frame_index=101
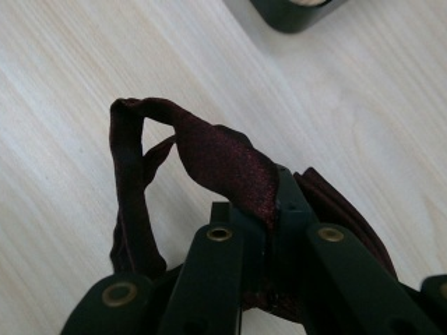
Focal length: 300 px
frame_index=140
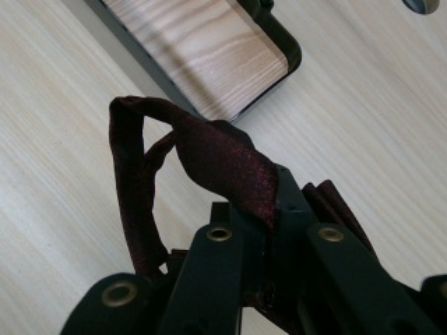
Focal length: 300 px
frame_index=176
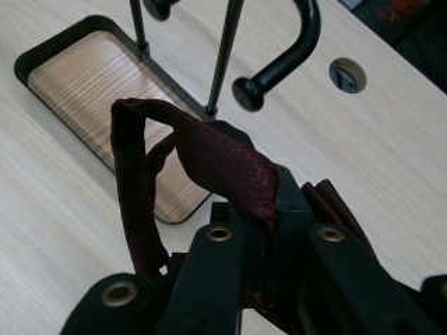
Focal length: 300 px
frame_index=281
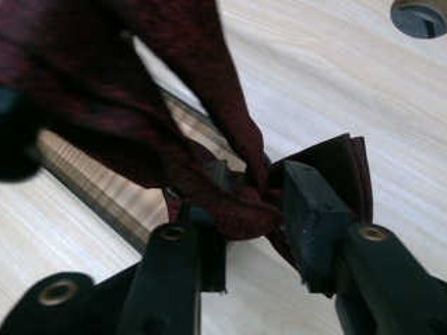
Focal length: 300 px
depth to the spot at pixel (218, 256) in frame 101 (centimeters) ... 6.5
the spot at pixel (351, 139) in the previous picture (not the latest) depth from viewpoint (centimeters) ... 33.6
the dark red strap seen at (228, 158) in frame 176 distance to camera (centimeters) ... 9.3
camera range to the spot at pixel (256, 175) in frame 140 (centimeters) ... 8.9
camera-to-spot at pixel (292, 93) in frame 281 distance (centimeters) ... 24.1
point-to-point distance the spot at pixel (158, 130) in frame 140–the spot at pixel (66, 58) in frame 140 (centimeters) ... 8.8
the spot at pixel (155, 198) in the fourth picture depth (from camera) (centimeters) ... 22.8
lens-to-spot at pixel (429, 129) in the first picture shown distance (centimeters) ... 18.7
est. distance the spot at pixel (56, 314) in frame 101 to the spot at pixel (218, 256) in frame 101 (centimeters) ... 14.3
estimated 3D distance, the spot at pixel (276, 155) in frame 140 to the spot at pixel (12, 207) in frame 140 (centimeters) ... 19.0
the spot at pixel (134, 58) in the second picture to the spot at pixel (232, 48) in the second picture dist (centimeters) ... 7.8
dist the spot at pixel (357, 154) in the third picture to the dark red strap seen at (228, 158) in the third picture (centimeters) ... 28.0
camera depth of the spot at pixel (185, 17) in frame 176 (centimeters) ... 34.3
